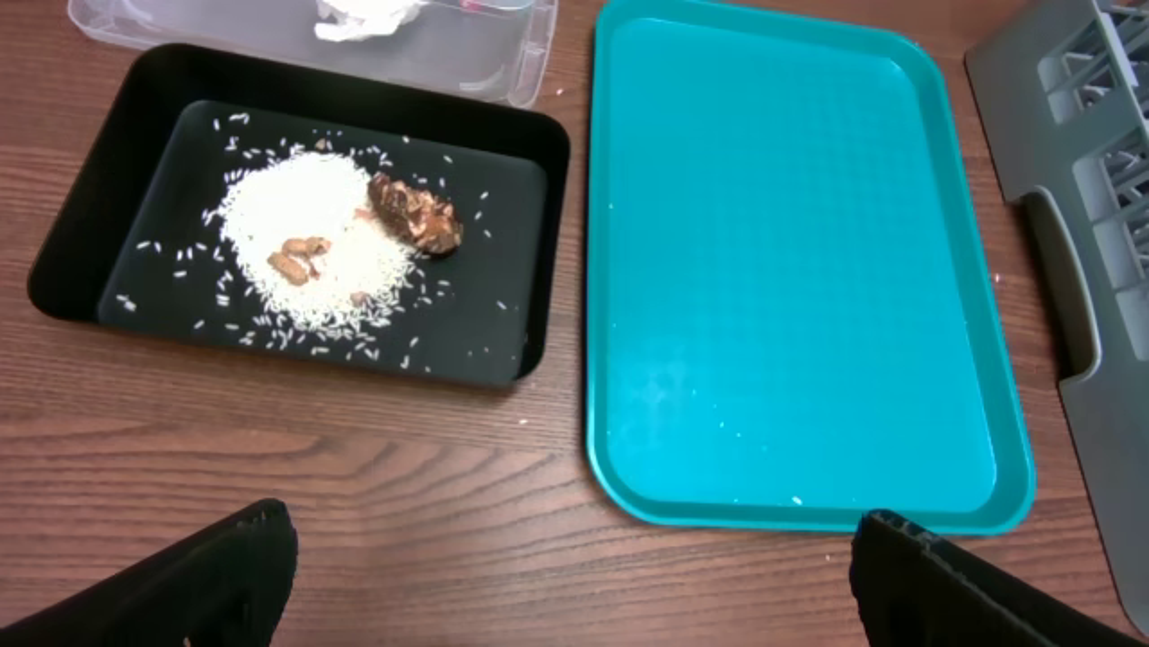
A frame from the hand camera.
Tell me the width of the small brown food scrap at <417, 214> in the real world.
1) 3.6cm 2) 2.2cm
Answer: 1
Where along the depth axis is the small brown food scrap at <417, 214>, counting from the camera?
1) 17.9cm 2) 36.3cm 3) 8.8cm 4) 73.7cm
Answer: 2
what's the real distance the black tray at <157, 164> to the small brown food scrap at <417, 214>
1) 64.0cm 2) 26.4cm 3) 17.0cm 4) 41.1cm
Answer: 3
